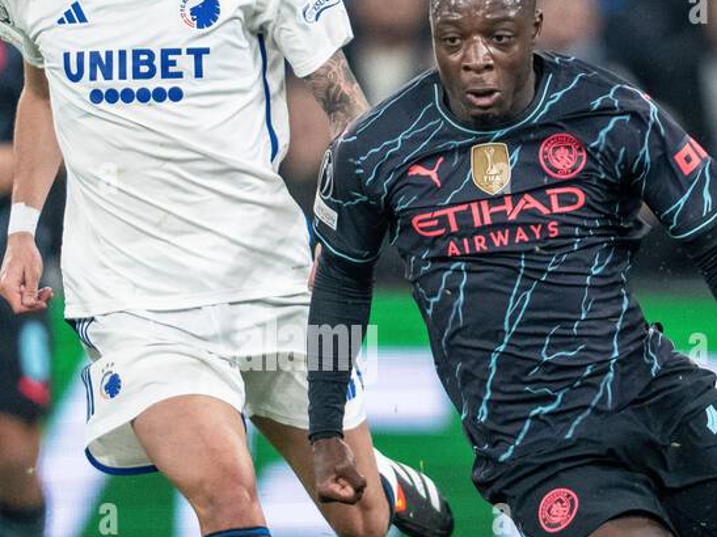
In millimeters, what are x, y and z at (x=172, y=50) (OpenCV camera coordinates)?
(-546, -639, 6881)

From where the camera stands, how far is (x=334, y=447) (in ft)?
20.8

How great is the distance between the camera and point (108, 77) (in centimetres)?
690

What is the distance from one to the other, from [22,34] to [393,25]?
6124 millimetres

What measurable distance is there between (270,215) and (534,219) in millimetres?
1103

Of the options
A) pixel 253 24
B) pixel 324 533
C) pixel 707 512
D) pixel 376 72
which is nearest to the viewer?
pixel 707 512

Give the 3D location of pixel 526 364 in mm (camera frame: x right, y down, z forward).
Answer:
(437, 251, 6089)

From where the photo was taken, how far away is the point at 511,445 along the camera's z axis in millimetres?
6068

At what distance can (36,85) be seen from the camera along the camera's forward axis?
724 centimetres

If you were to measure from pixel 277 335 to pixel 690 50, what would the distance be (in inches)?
259

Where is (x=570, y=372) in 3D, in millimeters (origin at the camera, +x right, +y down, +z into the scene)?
(551, 271, 6067)

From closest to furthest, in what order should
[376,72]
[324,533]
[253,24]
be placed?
[253,24]
[324,533]
[376,72]

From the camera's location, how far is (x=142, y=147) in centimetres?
689

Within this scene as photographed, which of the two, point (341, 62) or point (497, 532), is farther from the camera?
point (497, 532)

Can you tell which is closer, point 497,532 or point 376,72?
point 497,532

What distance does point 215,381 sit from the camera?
666cm

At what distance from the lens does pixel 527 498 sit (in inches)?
235

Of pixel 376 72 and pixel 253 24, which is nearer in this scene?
pixel 253 24

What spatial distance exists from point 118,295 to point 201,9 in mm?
872

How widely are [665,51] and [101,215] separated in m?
6.59

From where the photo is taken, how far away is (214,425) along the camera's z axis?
21.4 ft

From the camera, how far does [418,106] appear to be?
629 centimetres

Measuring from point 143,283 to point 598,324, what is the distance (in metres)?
1.44
